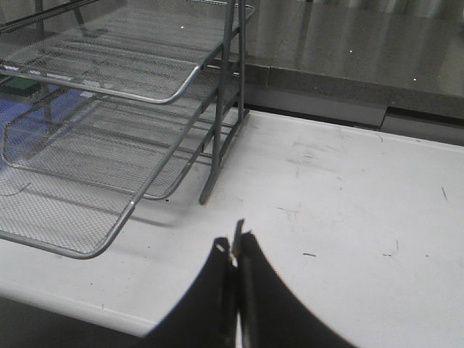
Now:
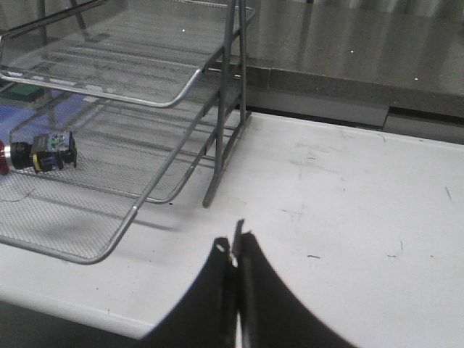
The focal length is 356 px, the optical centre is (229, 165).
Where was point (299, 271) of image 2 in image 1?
[294, 269]
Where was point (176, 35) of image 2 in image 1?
[175, 32]
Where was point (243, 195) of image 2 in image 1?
[240, 193]
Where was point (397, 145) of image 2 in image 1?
[394, 145]
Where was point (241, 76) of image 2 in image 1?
[239, 74]
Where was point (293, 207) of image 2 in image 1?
[290, 205]
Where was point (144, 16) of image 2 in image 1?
[143, 12]
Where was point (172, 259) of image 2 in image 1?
[167, 256]
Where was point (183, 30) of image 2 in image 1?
[182, 26]
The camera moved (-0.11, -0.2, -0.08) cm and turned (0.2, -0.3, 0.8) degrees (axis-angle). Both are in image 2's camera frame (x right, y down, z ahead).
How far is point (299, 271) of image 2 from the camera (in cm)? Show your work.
In image 1: (294, 269)
Lens distortion: small
Without the rotation = (294, 269) rotated by (-0.2, 0.3, -0.8) degrees = (297, 270)
Disparity in x = 297 - 299 = -2 px, too small to triangulate
Depth ≈ 41.2 cm
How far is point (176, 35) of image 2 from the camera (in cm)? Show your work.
In image 1: (175, 32)
Lens distortion: small
Without the rotation = (175, 32) rotated by (-0.2, 0.3, -0.8) degrees = (175, 34)
Disparity in x = 175 - 176 = -1 px, too small to triangulate
Depth ≈ 57.7 cm
